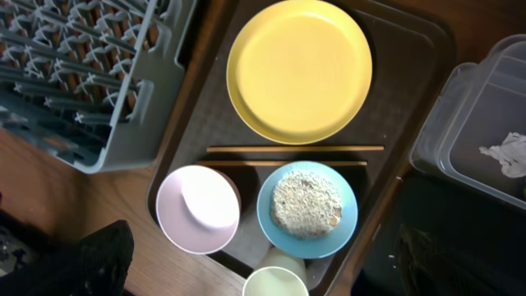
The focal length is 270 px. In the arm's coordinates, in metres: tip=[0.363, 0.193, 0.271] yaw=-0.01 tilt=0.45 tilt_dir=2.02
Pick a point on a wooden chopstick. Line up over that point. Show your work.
Wooden chopstick: at (362, 163)
Where the gripper would land: (303, 169)
Error right in the image ≈ 0.076 m
Error up in the image ≈ 0.009 m
Image right, in the arm's axes = (cos(yaw), sin(yaw)) = (cos(-0.01), sin(-0.01)) = (1.000, -0.010)
Image up, in the arm's axes = (-sin(yaw), cos(yaw)) = (0.010, 1.000)
Move = error right * image right + error up * image up = 0.076 * (1.000, -0.010) + 0.009 * (0.010, 1.000) = (0.076, 0.008) m
New position = tip + move = (0.363, 0.193) + (0.076, 0.008) = (0.439, 0.201) m
Length of the move = sqrt(0.076^2 + 0.008^2) = 0.076 m
Lined up before moving (within 0.02 m)? 0.076 >= 0.02, so no
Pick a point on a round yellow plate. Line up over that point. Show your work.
Round yellow plate: at (300, 65)
Where the gripper would land: (303, 169)
Error right in the image ≈ -0.006 m
Error up in the image ≈ 0.138 m
Image right, in the arm's axes = (cos(yaw), sin(yaw)) = (cos(-0.01), sin(-0.01)) = (1.000, -0.010)
Image up, in the arm's axes = (-sin(yaw), cos(yaw)) = (0.010, 1.000)
Move = error right * image right + error up * image up = -0.006 * (1.000, -0.010) + 0.138 * (0.010, 1.000) = (-0.005, 0.138) m
New position = tip + move = (0.363, 0.193) + (-0.005, 0.138) = (0.358, 0.331) m
Length of the move = sqrt((-0.005)^2 + 0.138^2) = 0.138 m
Lined up before moving (within 0.02 m)? 0.138 >= 0.02, so no
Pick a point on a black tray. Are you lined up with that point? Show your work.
Black tray: at (412, 45)
Where the gripper would land: (303, 169)
Error right in the image ≈ 0.131 m
Error up in the image ≈ 0.156 m
Image right, in the arm's axes = (cos(yaw), sin(yaw)) = (cos(-0.01), sin(-0.01)) = (1.000, -0.010)
Image up, in the arm's axes = (-sin(yaw), cos(yaw)) = (0.010, 1.000)
Move = error right * image right + error up * image up = 0.131 * (1.000, -0.010) + 0.156 * (0.010, 1.000) = (0.133, 0.155) m
New position = tip + move = (0.363, 0.193) + (0.133, 0.155) = (0.496, 0.348) m
Length of the move = sqrt(0.133^2 + 0.155^2) = 0.204 m
Lined up (within 0.02 m)? 0.204 >= 0.02, so no
